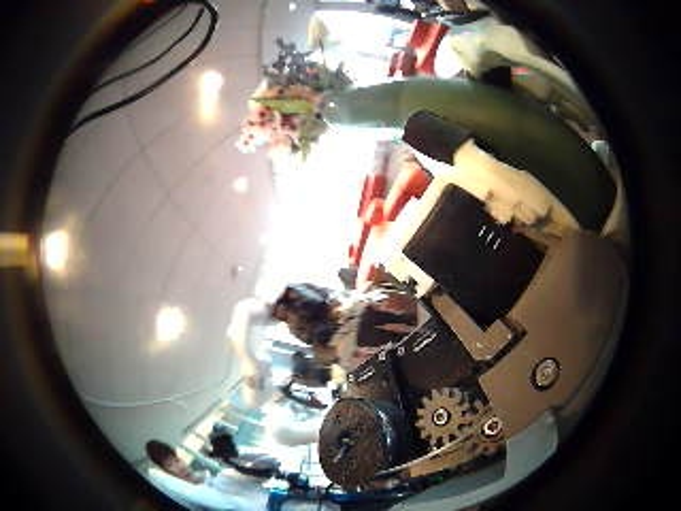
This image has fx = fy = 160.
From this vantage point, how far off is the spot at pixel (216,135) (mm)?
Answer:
Approx. 1468 mm.
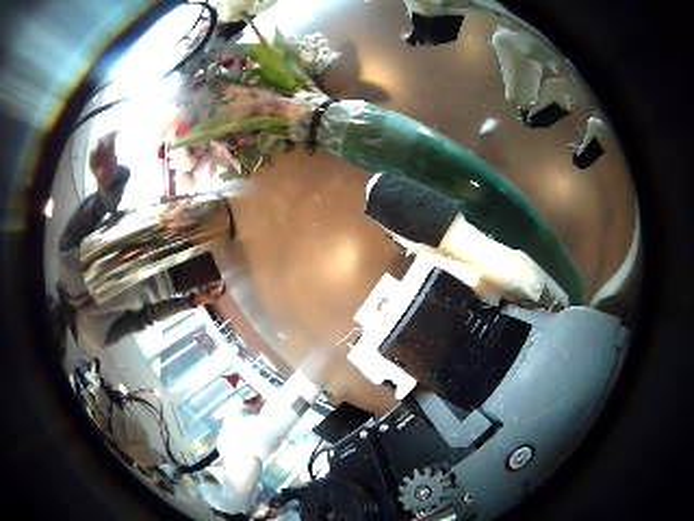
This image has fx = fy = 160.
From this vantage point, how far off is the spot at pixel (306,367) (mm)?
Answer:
Approx. 307 mm.
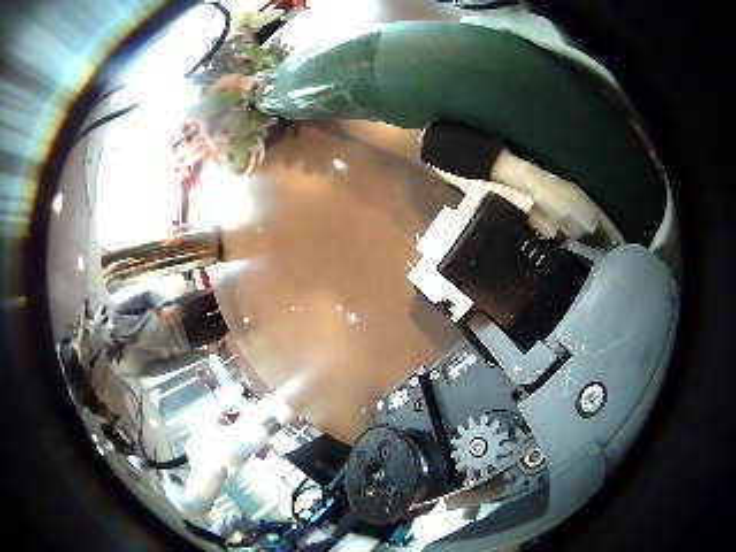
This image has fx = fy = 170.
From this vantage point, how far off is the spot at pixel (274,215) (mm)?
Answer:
Approx. 181 mm.
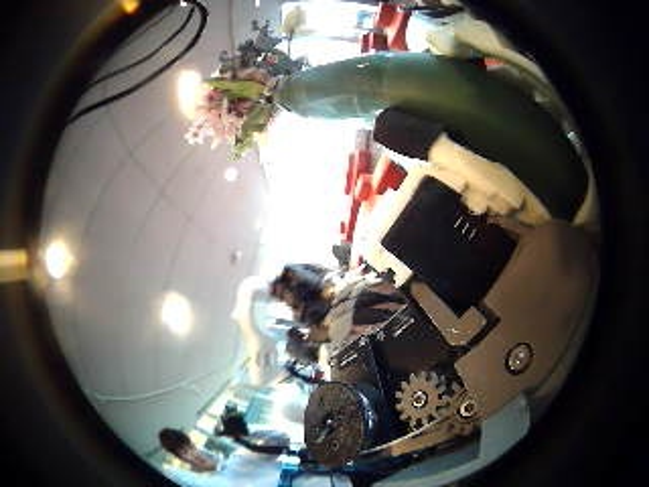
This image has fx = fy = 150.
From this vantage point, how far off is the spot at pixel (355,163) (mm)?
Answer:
Approx. 4258 mm.
